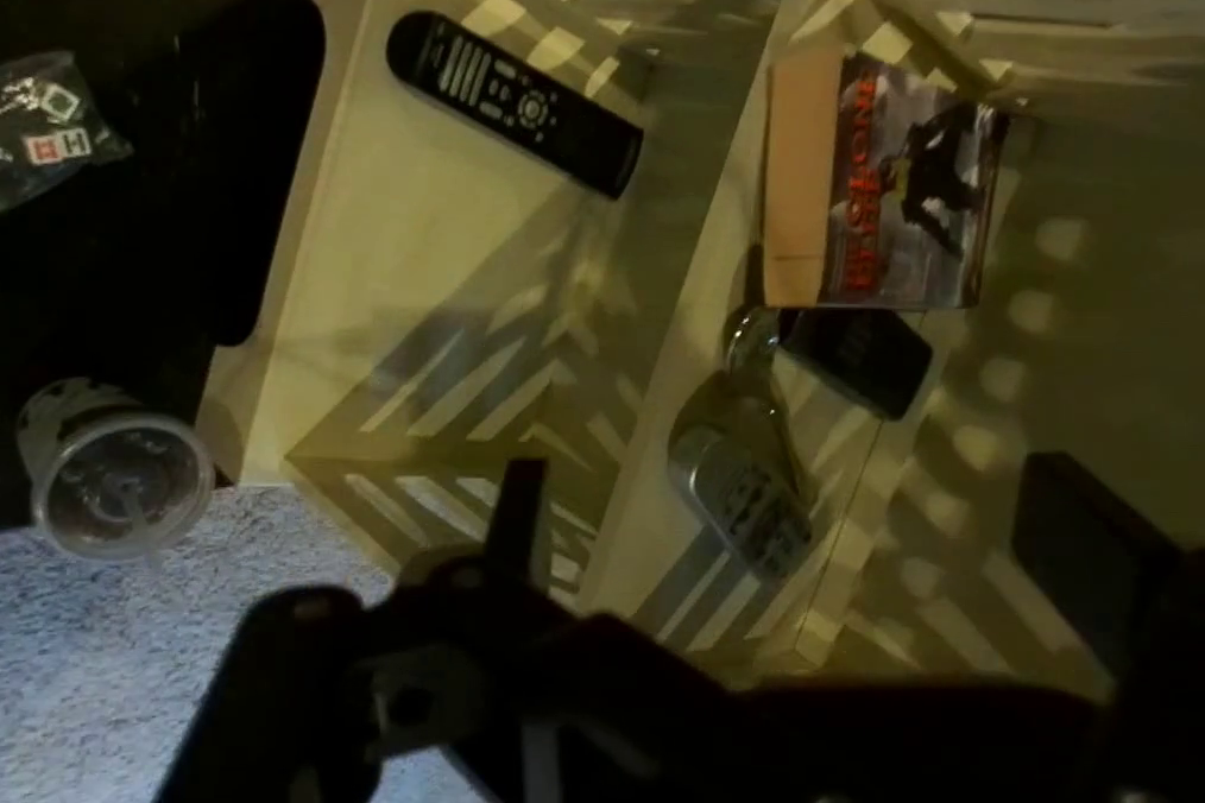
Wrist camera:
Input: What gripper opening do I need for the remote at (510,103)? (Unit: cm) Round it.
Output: 5 cm
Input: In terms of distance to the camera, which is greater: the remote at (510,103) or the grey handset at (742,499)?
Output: the remote
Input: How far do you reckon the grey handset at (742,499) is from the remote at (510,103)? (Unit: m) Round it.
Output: 0.35 m
